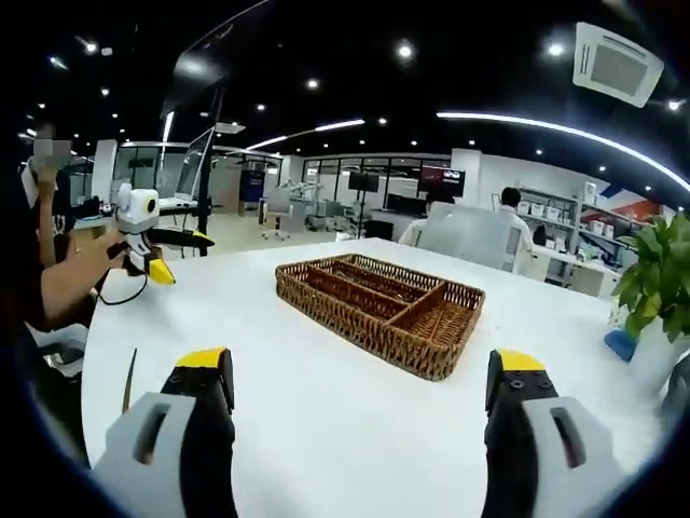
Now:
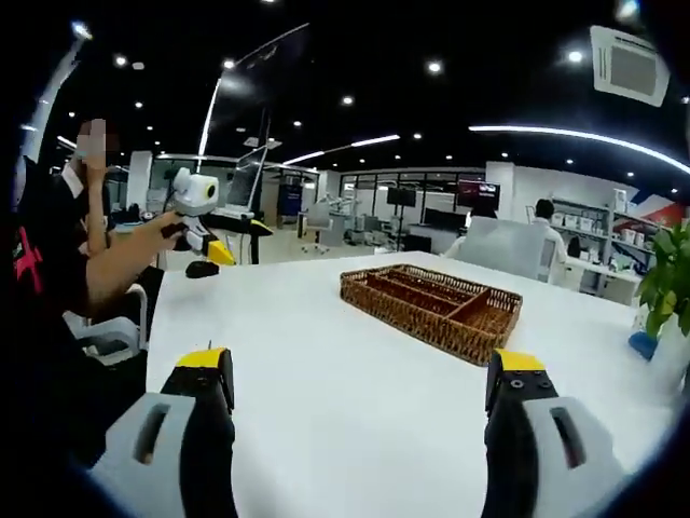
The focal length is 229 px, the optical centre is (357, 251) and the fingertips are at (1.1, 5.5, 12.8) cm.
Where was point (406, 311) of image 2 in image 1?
[343, 313]
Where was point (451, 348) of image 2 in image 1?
[394, 357]
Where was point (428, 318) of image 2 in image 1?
[366, 323]
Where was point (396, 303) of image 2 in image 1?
[331, 303]
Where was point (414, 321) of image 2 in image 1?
[351, 324]
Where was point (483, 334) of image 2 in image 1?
[432, 344]
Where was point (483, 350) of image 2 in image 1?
[433, 362]
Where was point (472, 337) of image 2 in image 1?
[419, 346]
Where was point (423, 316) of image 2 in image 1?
[360, 320]
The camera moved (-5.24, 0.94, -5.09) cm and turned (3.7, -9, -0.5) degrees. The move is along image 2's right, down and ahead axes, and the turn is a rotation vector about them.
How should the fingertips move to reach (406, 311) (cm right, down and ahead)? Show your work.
Match in image 1: (343, 313)
Lens distortion: too large to triangulate
Depth by eye ≈ 35.3 cm
Right of the camera ≈ 8.0 cm
Down from the camera ≈ 9.6 cm
From the fingertips = (right, down, depth) − fingertips = (8.0, 9.6, 35.3) − (1.1, 5.5, 12.8) = (6.9, 4.1, 22.5) cm
Between the fingers? no
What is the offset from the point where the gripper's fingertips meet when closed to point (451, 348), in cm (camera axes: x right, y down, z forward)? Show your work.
Match in image 1: (394, 357)
Lens distortion: too large to triangulate
Depth by eye ≈ 29.6 cm
Right of the camera ≈ 13.9 cm
Down from the camera ≈ 14.3 cm
From the fingertips = (right, down, depth) − fingertips = (13.9, 14.3, 29.6) − (1.1, 5.5, 12.8) = (12.8, 8.8, 16.8) cm
Between the fingers? no
